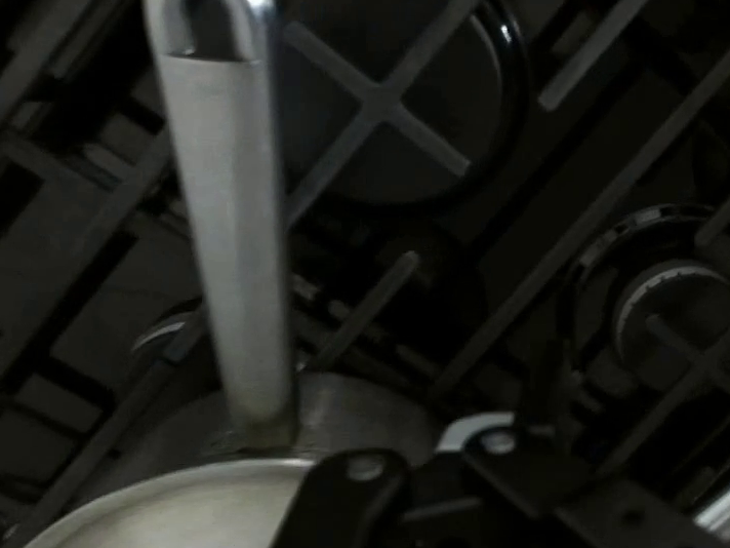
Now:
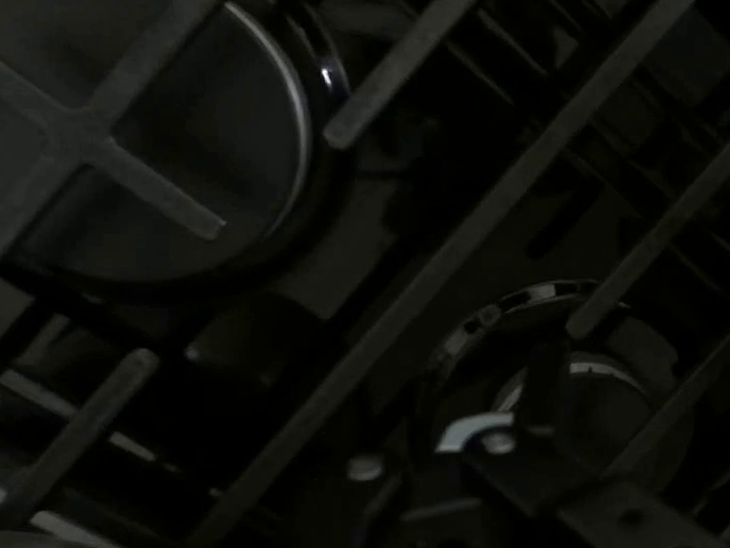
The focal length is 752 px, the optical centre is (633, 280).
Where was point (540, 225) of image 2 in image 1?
[660, 161]
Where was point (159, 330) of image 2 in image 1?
[390, 240]
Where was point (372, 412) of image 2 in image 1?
[531, 303]
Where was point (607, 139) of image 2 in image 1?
[716, 95]
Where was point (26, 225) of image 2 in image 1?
[341, 165]
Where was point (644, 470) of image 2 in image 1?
out of view
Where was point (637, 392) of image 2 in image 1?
out of view
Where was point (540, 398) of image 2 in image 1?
on the gripper
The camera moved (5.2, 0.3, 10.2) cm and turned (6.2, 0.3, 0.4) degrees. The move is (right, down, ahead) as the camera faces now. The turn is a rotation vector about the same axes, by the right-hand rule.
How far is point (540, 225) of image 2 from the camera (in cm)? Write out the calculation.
Same point in image 1: (660, 161)
Lens distortion: small
Corrected for the turn = (660, 161) rotated by (-6.2, -0.3, -0.4) degrees = (655, 243)
Disparity in x = 655 - 540 = 115 px
Pixels from centre = 655 - 633 = 22 px
Depth = (focal length × move right - pixels from centre × move ahead) / disparity = (752 × 5.2 - 22 × 10.2) / 115 = (3910.4 - 224.4) / 115 = 3686 / 115 = 32.1 cm
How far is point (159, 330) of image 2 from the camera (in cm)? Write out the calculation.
Same point in image 1: (390, 240)
Lens distortion: small
Corrected for the turn = (390, 240) rotated by (-6.2, -0.3, -0.4) degrees = (386, 323)
Disparity in x = 386 - 159 = 227 px
Pixels from centre = 386 - 633 = -247 px
Depth = (focal length × move right - pixels from centre × move ahead) / disparity = (752 × 5.2 - (-247) × 10.2) / 227 = (3910.4 - (-2519.4)) / 227 = 6429.8 / 227 = 28.3 cm
